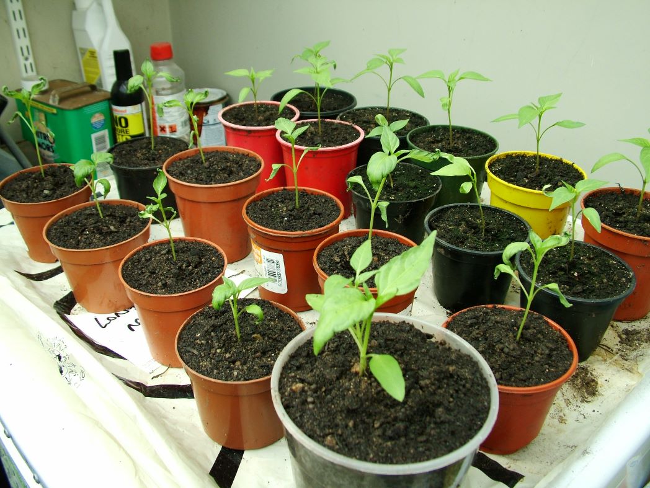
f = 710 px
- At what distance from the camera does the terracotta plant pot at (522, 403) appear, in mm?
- The depth is 454mm.
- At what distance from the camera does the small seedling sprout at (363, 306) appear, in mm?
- The depth is 365mm.
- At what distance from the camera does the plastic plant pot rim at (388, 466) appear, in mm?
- The depth is 371mm.
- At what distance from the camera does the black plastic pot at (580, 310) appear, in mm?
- The depth is 511mm.
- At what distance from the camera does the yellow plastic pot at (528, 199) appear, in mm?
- The depth is 628mm.
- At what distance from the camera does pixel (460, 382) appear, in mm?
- The depth is 426mm.
